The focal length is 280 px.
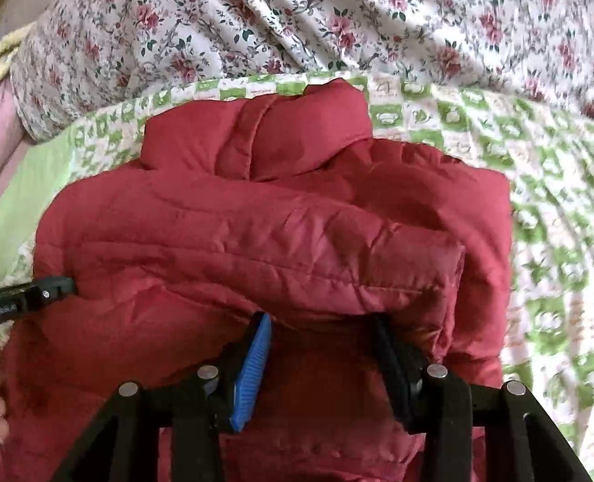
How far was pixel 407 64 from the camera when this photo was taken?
0.965 feet

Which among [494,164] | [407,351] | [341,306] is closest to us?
[407,351]

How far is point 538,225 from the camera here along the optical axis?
17.3 cm

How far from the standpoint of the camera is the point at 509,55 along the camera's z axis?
9.21 inches

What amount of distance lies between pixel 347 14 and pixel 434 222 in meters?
0.309

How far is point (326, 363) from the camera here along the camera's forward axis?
11.0 centimetres

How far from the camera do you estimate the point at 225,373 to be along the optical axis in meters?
0.075

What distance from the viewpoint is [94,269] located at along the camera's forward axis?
13.7 centimetres

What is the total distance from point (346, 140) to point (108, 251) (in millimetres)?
209

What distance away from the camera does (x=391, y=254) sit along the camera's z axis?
10.4 cm

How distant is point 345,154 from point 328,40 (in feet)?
0.615

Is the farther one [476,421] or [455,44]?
[455,44]

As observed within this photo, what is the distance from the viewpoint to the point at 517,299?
14.7 cm

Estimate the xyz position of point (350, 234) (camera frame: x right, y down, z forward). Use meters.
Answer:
(0.022, -0.003, 0.111)

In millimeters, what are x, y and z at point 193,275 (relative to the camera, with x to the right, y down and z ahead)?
(-50, 16, 128)

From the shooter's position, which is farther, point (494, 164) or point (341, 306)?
point (494, 164)

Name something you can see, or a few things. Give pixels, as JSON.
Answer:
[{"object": "green-and-white checked quilt", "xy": [586, 253]}, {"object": "rumpled floral sheet", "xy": [314, 4]}]

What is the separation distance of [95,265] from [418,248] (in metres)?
0.175
